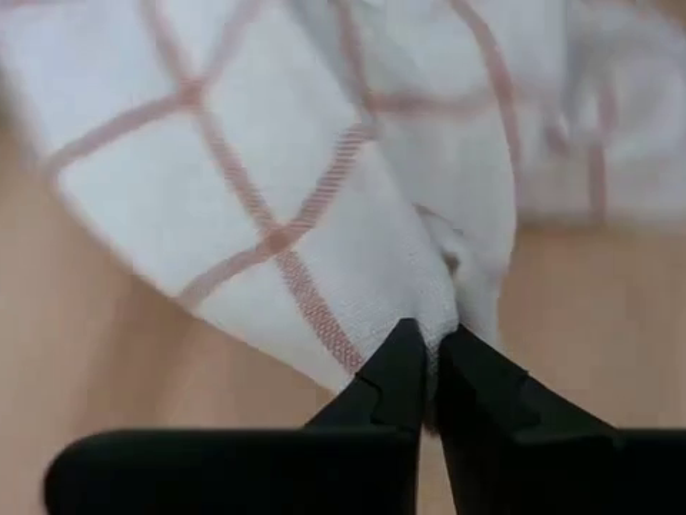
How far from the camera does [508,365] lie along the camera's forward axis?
0.076m

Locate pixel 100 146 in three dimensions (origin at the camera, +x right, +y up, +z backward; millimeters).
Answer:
(-79, 36, -159)

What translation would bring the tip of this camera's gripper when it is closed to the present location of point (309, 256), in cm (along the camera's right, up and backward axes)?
(-3.0, 2.0, -2.9)

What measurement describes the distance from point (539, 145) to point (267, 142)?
100mm

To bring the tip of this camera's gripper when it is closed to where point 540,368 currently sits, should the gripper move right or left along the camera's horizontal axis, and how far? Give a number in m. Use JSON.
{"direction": "right", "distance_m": 0.052}

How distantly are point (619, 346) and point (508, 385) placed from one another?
12.4 centimetres

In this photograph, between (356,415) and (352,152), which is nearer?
(356,415)

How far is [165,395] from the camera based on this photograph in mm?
168

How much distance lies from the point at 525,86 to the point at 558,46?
0.071 ft

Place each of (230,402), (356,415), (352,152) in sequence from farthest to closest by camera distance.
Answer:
(230,402) > (352,152) > (356,415)

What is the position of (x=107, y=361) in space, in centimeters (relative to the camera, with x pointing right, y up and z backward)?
(-8.4, -3.7, -17.3)

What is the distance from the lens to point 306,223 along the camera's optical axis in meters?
0.139

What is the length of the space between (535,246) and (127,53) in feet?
0.528

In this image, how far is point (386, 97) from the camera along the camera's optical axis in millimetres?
162

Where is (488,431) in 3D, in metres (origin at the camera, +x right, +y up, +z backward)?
(0.021, -0.025, -0.063)

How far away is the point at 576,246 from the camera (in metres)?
0.175

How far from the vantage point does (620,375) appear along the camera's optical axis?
16.0 cm

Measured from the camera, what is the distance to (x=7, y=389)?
0.172 metres

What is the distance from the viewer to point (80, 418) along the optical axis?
0.168m

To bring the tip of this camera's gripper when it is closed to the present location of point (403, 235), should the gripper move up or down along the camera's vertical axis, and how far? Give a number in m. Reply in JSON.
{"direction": "up", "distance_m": 0.026}

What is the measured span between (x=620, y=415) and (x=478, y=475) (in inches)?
4.76

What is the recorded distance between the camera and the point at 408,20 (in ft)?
0.559

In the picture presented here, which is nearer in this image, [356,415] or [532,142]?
[356,415]

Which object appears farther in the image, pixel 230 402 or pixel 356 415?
pixel 230 402

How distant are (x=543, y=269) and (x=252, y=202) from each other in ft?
0.366

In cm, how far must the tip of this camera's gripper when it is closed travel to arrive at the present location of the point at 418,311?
1.3

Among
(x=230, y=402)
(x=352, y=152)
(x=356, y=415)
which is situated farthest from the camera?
(x=230, y=402)
